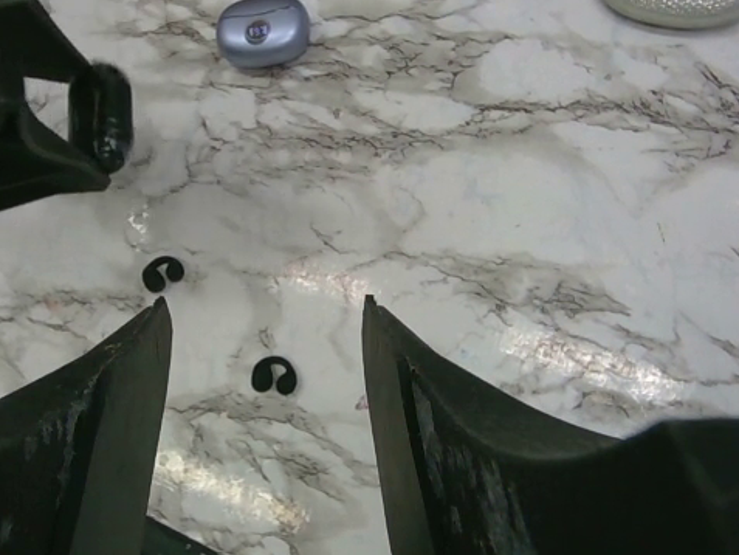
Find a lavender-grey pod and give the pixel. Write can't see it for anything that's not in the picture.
[264, 30]
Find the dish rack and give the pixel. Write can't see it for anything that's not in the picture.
can't see it
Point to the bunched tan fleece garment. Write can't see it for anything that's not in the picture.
can't see it
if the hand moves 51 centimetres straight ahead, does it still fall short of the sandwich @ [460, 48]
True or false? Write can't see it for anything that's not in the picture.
can't see it
